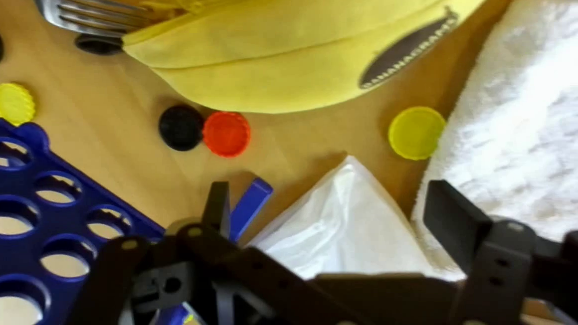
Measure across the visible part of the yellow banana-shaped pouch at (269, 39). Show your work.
True size ≈ 16.7 cm
Endpoints: (123, 39), (439, 39)
Apparent size = 439 − 123 = 316 px
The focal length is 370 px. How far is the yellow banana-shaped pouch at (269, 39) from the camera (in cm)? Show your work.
Depth = focal length × true size ÷ apparent size = 370 × 16.7 ÷ 316 = 19.6 cm
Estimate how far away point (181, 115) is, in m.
0.244
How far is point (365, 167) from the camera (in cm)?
23.2
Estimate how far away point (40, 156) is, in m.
0.211
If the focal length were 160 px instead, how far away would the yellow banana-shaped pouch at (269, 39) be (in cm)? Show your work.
Depth = focal length × true size ÷ apparent size = 160 × 16.7 ÷ 316 = 8.5 cm
